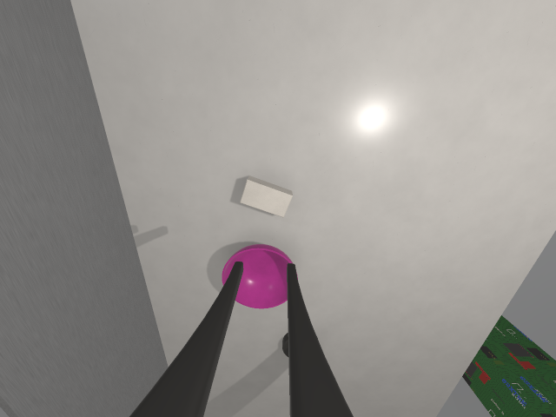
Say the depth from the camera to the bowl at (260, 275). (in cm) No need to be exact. 41 cm.
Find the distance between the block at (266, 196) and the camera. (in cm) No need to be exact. 32 cm.
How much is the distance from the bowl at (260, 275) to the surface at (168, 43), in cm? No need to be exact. 41 cm.
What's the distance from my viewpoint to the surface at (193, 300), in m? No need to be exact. 0.44 m.
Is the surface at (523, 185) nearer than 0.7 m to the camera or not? Yes.
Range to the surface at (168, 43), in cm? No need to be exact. 27 cm.
